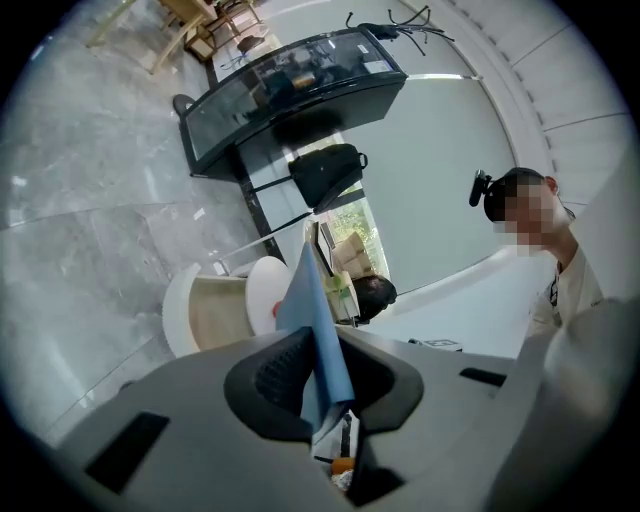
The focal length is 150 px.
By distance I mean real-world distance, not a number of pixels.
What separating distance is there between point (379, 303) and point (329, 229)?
2.359 ft

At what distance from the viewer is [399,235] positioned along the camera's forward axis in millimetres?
1131

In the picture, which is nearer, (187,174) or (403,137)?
(187,174)

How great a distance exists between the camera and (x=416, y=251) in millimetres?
1146

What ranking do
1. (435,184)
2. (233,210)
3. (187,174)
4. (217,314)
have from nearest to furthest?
(217,314)
(187,174)
(233,210)
(435,184)

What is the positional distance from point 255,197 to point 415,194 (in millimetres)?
1210

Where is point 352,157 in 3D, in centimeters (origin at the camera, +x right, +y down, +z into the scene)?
(22.7, -64.4, 89.3)

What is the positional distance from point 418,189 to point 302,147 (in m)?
0.93

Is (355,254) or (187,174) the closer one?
(187,174)

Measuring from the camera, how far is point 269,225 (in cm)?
101.9

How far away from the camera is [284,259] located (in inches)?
42.19

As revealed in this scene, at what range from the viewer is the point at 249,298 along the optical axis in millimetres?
467

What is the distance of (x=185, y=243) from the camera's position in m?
0.48

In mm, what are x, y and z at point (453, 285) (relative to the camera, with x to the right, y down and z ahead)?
(1210, 279, 1077)

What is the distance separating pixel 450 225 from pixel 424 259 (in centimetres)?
38.1

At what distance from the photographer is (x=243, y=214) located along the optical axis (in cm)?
93.3

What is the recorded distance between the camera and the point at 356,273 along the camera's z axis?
108.1 cm
